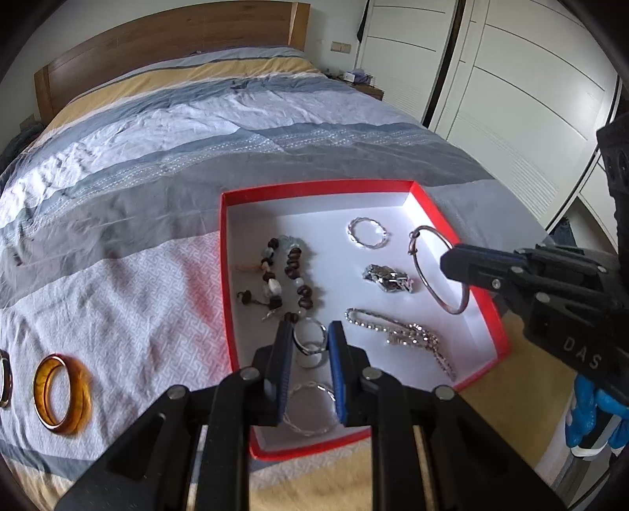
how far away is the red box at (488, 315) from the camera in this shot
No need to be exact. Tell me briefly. Maybe 17 cm.
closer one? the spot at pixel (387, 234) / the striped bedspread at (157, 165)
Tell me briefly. The spot at pixel (387, 234) is in front.
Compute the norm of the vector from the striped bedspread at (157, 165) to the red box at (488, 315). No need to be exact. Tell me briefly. 46 cm
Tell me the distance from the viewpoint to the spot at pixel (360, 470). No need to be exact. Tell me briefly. 11 cm, roughly.
